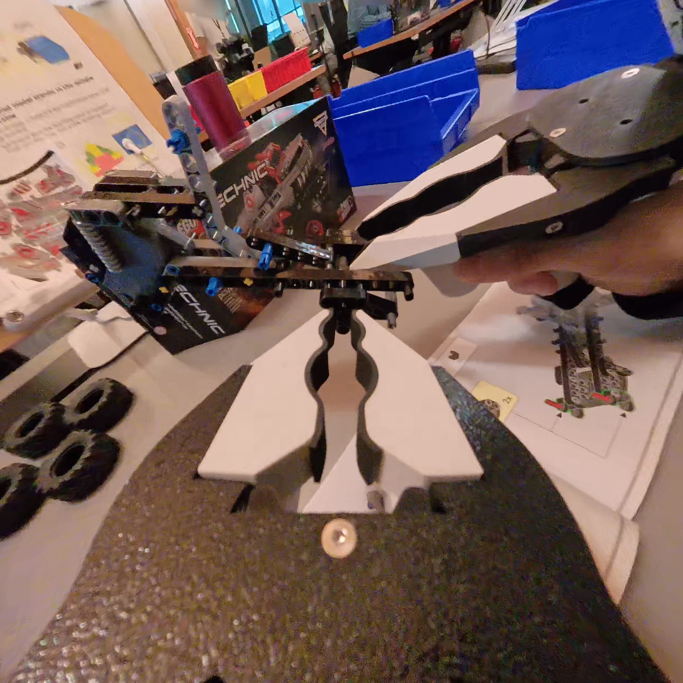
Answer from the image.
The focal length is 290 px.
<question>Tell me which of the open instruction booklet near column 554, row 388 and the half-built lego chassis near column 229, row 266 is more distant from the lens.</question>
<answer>The farther one is the open instruction booklet.</answer>
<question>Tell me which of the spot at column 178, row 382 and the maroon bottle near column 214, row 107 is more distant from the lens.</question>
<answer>The farther one is the maroon bottle near column 214, row 107.</answer>
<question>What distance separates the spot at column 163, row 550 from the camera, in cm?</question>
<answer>It's 5.1 cm away.</answer>
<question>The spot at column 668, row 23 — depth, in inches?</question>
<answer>It's roughly 4.5 in from the lens.</answer>
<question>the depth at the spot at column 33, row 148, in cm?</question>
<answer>It's about 28.5 cm away.</answer>
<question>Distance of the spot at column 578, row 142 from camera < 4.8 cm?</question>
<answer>no</answer>
